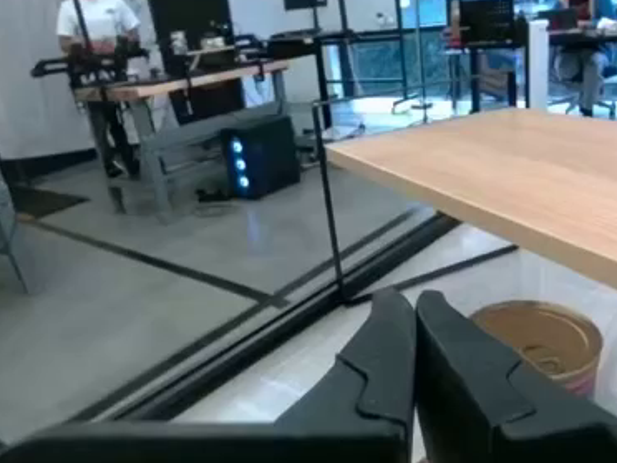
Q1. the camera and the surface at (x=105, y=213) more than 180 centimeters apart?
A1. Yes

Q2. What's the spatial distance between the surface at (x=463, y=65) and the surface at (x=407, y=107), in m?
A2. 0.550 meters or so.

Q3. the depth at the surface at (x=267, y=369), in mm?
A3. It's roughly 418 millimeters from the lens.

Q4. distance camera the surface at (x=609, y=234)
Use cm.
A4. Looks like 21.2 centimeters.

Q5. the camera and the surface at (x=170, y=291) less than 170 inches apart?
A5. Yes

